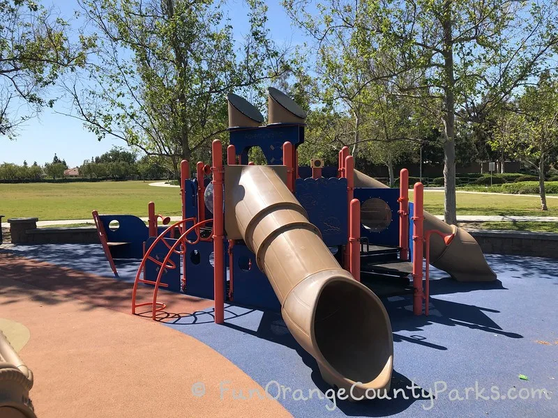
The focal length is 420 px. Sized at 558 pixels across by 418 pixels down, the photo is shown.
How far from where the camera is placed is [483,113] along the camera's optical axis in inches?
554

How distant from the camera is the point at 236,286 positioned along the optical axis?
23.6ft

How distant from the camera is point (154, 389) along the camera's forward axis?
13.8ft

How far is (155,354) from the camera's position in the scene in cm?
511

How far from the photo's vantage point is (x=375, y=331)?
14.8 feet

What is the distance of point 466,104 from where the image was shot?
14273mm

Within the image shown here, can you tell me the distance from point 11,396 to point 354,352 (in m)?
3.30

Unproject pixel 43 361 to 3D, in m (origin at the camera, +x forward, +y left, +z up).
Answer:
(4.84, 2.70, -1.75)

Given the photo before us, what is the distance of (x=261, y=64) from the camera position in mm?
15086

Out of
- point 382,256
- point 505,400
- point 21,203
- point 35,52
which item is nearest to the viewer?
point 505,400

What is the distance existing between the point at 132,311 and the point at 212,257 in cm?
449

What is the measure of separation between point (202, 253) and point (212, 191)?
1332mm

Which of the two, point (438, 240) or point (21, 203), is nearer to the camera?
point (438, 240)

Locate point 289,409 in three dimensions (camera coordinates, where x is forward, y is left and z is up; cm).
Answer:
(388, -10, -185)

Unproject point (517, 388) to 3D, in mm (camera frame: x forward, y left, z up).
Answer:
(4277, -2410, -1818)

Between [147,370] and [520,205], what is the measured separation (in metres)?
25.4

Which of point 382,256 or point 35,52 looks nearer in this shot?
point 382,256

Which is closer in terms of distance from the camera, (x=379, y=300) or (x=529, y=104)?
(x=379, y=300)

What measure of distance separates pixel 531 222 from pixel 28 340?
1701cm

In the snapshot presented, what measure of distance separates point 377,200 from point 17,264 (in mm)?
8962

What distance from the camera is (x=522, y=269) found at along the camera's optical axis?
9758 millimetres

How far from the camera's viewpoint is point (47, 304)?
7.20 metres

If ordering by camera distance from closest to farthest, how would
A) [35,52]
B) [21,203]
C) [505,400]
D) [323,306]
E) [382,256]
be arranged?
[505,400] < [323,306] < [382,256] < [35,52] < [21,203]
